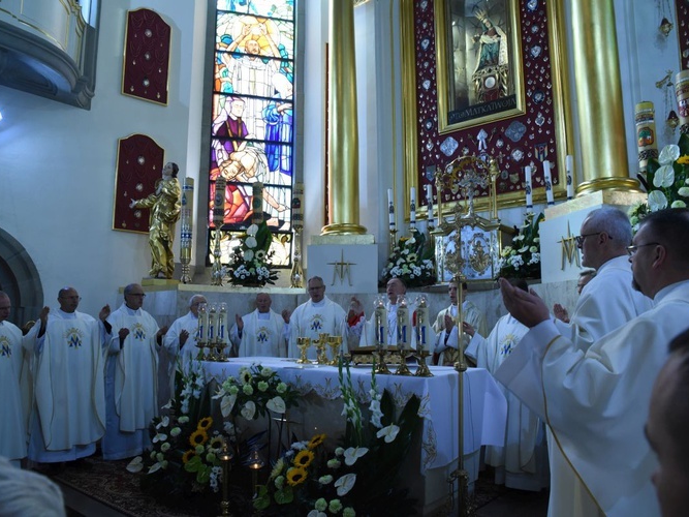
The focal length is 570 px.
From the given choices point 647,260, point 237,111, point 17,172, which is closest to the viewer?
point 647,260

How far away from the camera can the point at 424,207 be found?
32.7 ft

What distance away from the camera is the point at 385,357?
4.25 m

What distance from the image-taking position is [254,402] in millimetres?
4196

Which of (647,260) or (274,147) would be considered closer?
(647,260)

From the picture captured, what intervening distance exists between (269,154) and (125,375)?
22.0 ft

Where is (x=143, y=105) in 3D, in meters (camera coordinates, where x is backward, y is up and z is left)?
(-9.97, 2.67, 3.53)

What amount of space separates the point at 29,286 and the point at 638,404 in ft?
27.9

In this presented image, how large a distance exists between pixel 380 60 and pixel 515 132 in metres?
3.10

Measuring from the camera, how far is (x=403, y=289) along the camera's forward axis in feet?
20.5

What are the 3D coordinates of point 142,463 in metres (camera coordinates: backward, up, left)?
(-4.81, -1.73, 1.71)

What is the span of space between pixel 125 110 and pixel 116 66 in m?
0.75

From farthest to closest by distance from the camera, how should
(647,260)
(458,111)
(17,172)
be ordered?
(458,111) → (17,172) → (647,260)

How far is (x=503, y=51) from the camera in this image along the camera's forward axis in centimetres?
970

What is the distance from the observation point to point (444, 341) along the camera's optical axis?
566 centimetres

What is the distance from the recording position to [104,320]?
20.1ft

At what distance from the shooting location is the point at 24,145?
8.48 meters

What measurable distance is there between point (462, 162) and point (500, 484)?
5041mm

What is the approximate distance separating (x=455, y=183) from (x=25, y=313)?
21.7 feet

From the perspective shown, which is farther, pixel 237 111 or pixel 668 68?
pixel 237 111

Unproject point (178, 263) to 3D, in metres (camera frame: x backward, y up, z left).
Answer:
(-10.14, -0.08, 2.96)

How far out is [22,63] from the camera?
25.1 feet

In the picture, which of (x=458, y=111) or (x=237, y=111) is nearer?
(x=458, y=111)
